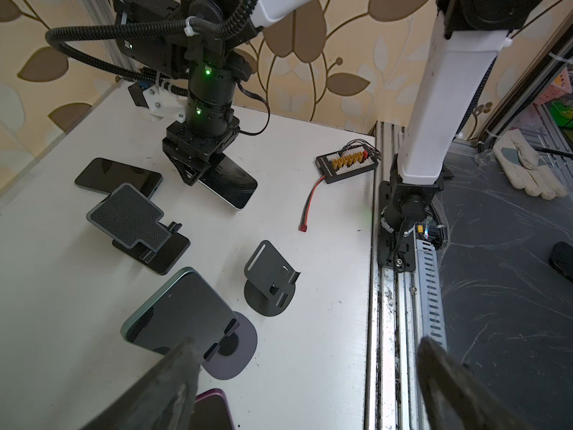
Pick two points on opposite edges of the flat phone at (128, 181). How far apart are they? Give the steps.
Actual span ≈ 15.4 cm
Edge pixels: (83, 170), (156, 189)
Span in the image = √((156 − 83)² + (189 − 170)²) = 75 px
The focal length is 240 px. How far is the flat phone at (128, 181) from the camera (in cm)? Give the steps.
Depth = focal length × actual span / span in the image = 240 × 15.4 / 75 = 49.3 cm
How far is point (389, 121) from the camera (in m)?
0.677
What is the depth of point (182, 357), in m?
0.082
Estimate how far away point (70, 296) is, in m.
0.371
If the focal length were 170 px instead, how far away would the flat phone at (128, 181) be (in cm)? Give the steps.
Depth = focal length × actual span / span in the image = 170 × 15.4 / 75 = 34.9 cm
